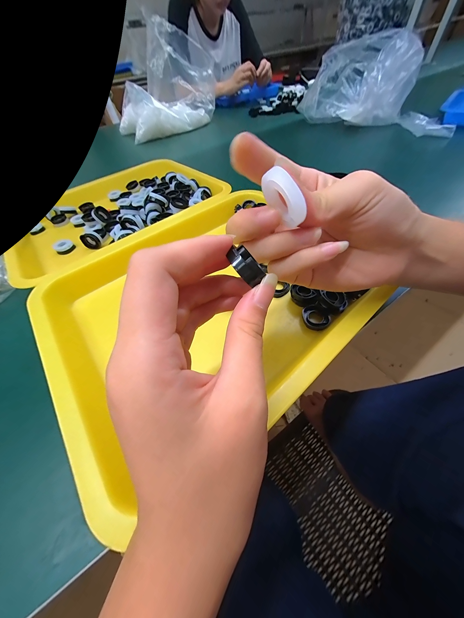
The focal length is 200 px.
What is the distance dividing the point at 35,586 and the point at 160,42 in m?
1.13

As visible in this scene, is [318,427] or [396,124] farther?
[396,124]

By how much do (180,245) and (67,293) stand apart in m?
0.22

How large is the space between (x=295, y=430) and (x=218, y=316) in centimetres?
41.9

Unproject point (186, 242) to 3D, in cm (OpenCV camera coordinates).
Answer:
(-1.8, -2.6, 7.9)

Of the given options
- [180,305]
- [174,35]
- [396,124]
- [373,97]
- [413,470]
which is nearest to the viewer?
[180,305]

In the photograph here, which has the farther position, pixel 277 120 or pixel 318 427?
pixel 277 120

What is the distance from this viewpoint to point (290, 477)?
15.41 inches

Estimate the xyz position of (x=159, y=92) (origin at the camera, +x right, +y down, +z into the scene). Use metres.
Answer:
(-0.252, -0.748, 0.707)

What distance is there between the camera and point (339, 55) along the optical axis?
53.8 cm

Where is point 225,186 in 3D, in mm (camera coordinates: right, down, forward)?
(-10, -203, 339)

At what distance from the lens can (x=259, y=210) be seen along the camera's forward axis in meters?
0.10

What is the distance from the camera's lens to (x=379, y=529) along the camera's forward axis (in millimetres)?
245

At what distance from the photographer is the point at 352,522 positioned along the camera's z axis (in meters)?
0.25

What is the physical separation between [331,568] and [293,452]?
0.619ft

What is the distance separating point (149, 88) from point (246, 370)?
1.07m

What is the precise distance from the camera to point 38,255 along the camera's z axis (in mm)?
319

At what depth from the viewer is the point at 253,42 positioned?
1.00m

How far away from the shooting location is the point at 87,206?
0.39 m

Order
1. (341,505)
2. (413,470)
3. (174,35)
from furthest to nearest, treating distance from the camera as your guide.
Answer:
(174,35), (341,505), (413,470)

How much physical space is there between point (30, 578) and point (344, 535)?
301mm

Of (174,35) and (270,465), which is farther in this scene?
(174,35)

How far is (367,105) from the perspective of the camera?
457 mm
